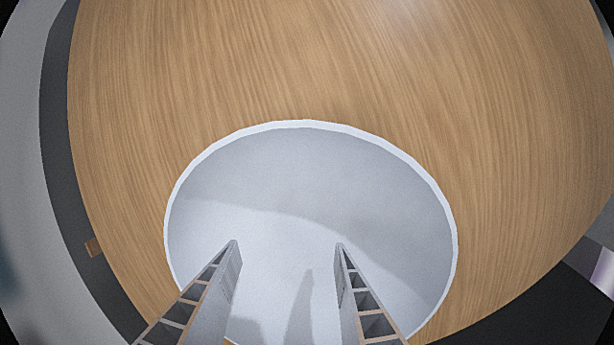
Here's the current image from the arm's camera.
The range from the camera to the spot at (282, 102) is 119 millimeters.
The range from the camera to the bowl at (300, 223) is 128 millimeters.
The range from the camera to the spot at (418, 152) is 115 millimeters.
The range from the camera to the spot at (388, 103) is 112 millimeters.
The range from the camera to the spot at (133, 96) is 131 millimeters.
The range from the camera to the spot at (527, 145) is 101 millimeters.
